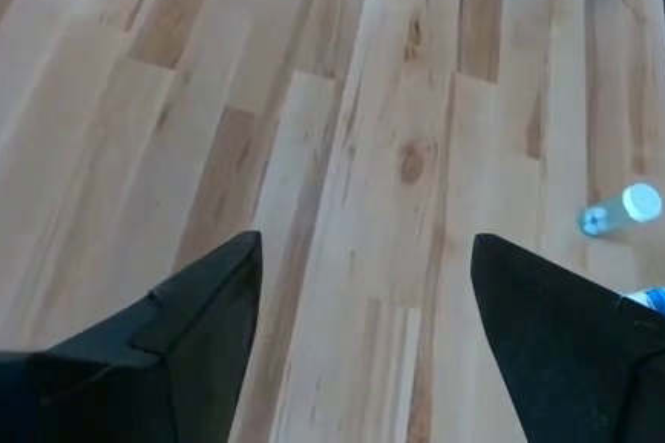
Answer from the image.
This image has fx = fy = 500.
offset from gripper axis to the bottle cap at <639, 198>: 21.0 cm right and 8.3 cm down
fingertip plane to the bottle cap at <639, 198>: 22.9 cm
